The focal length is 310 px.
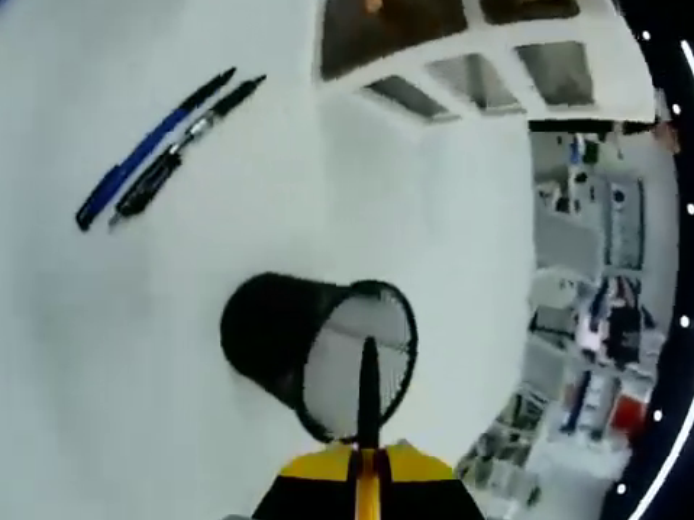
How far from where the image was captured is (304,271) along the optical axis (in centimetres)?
23.9

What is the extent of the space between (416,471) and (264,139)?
0.216m

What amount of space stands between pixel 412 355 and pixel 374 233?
142 mm

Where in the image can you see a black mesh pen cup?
(307, 354)

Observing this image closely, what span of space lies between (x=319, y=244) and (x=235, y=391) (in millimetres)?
131

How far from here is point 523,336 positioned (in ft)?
2.659

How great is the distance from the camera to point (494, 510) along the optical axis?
2.309 meters

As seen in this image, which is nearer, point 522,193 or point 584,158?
point 522,193

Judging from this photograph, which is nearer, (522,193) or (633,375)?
(522,193)

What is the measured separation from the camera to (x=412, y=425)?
1.217 ft

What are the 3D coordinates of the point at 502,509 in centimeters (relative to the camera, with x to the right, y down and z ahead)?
(170.6, 273.6, 225.0)

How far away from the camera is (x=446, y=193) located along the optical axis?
0.392 meters

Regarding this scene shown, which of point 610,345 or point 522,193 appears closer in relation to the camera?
point 522,193

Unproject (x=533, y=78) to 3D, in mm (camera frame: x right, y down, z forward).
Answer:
(138, -149, 177)

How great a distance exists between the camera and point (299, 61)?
21.8 centimetres

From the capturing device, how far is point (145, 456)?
14.3 cm

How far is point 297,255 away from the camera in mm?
233

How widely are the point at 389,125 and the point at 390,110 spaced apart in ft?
0.054
